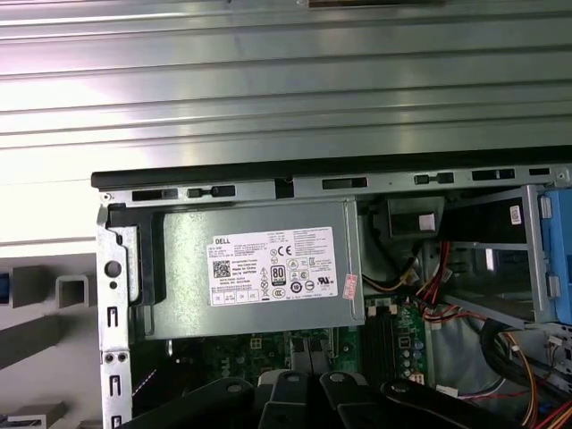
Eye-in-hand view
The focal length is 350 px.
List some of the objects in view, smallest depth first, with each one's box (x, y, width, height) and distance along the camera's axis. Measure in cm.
silver power supply unit: [145, 199, 220, 140]; 21.5 cm
green circuit board: [202, 327, 157, 58]; 34.7 cm

